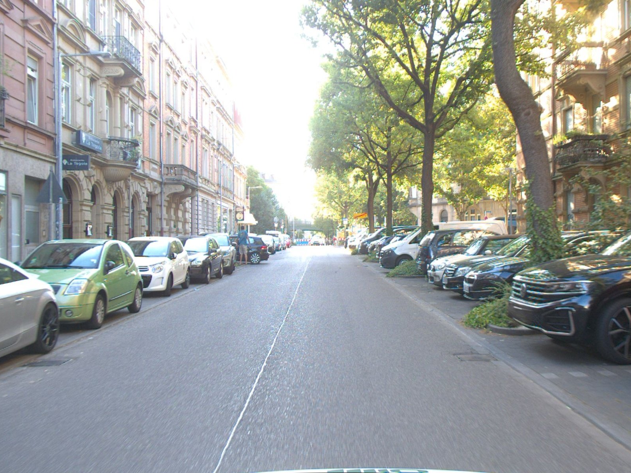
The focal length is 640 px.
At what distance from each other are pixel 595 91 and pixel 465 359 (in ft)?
63.7

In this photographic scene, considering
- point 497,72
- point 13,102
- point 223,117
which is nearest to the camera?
point 497,72

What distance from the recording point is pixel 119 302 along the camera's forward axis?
12068mm

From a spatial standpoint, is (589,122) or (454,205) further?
(454,205)

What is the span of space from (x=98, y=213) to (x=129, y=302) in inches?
619

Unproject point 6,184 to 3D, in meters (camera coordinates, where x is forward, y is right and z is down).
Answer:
(18.85, -8.92, -1.44)

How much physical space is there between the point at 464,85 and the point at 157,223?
855 inches

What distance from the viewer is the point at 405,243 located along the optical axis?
24625 millimetres

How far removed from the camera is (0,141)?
18.3 m

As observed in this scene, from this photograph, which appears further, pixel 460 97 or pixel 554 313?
pixel 460 97

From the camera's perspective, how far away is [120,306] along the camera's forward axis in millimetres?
12080

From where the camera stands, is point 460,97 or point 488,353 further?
point 460,97

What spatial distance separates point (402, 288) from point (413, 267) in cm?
427

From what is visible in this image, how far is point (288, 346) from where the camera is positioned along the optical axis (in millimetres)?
8752

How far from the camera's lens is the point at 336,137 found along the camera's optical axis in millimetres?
31445

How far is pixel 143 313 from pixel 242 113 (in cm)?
6521

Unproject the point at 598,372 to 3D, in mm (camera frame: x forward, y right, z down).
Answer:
(6851, 3097, 1418)

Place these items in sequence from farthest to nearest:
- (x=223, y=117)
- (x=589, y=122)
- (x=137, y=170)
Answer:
(x=223, y=117), (x=137, y=170), (x=589, y=122)

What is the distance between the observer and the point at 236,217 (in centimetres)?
6639

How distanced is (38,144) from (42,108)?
132 centimetres

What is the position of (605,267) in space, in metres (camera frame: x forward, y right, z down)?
(7.41, 3.44, 0.35)

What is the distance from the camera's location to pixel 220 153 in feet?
189

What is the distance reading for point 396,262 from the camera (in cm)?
2474
